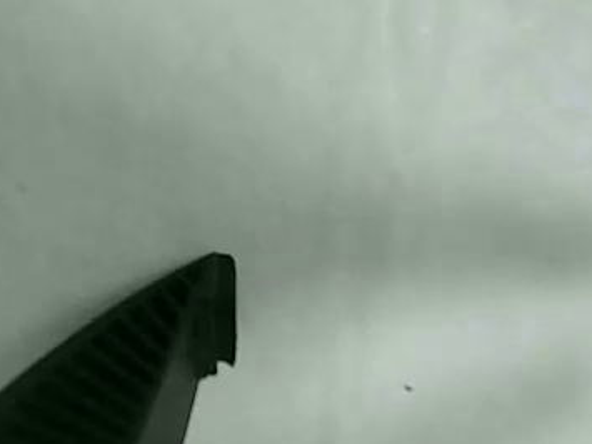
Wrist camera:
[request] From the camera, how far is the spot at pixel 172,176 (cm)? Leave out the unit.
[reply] 11.4
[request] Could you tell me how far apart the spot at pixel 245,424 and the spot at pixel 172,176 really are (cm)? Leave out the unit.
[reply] 4.4
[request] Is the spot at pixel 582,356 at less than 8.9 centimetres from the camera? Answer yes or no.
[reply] No
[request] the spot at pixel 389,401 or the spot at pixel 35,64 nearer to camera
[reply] spot at pixel 35,64
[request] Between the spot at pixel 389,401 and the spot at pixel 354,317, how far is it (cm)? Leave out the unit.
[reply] 1.7
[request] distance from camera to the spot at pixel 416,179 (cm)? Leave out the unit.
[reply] 12.0
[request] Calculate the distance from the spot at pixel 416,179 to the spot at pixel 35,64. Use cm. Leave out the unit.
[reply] 6.0
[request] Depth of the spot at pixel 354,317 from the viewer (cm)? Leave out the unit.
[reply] 12.6
